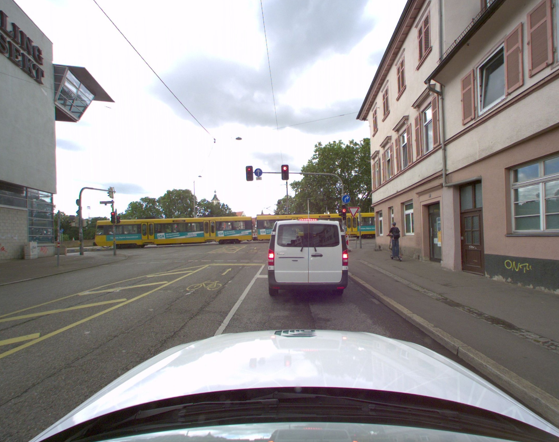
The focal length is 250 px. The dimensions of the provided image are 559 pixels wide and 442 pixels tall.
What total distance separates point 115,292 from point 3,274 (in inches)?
354

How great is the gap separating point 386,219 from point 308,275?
1249cm

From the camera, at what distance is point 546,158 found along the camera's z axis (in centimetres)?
567

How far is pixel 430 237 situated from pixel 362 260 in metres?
3.34

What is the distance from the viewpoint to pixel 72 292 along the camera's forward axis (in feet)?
23.2

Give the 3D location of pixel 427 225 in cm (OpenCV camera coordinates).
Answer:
(672, 21, 1098)

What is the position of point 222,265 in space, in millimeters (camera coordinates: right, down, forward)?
(-2644, 2067, 11629)

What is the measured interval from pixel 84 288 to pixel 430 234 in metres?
13.1

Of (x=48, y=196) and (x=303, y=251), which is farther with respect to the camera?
(x=48, y=196)

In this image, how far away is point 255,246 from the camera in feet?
82.0

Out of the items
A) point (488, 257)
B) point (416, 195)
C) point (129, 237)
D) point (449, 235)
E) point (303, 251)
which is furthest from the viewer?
point (129, 237)

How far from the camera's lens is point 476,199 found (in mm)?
8027

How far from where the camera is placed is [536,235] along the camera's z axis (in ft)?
18.6

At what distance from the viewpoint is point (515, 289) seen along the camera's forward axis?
223 inches

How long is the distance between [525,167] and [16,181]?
2391cm

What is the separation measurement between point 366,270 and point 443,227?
3.40 meters

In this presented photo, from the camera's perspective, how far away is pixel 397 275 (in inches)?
325

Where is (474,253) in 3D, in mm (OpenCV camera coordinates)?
(6599, 1099, 8069)

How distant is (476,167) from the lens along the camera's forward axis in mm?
7657

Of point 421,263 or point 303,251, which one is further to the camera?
point 421,263

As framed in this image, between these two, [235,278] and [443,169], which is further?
[443,169]

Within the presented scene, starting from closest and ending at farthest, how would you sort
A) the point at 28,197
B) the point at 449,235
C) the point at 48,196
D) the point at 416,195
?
1. the point at 449,235
2. the point at 416,195
3. the point at 28,197
4. the point at 48,196

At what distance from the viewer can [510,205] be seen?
6578 millimetres
